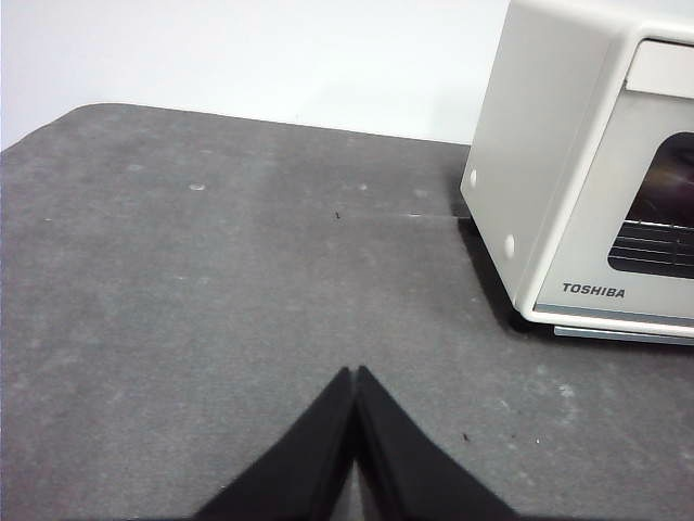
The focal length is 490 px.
Question: How much is the distance from point <485, 442> to the oven near <586, 185>?
A. 95 mm B. 246 mm C. 153 mm
Answer: C

Question: how far past point <485, 442> is point <203, 93>, depth-wise
A. 418 mm B. 1659 mm C. 662 mm D. 1048 mm
Answer: A

Question: What depth would a depth sensor at the camera report for the oven near <586, 185>?
A. 508 mm B. 82 mm C. 276 mm D. 150 mm
Answer: C

Question: Which lies at the greater depth: point <100, 94> or point <137, 199>?
A. point <100, 94> B. point <137, 199>
Answer: A

Question: Which sits in front relative to the camera, point <403, 450> or point <136, 224>?
A. point <403, 450> B. point <136, 224>
Answer: A

Question: How much distance separates the camera from point <547, 433>?
A. 128 mm B. 620 mm C. 282 mm D. 58 mm
Answer: C

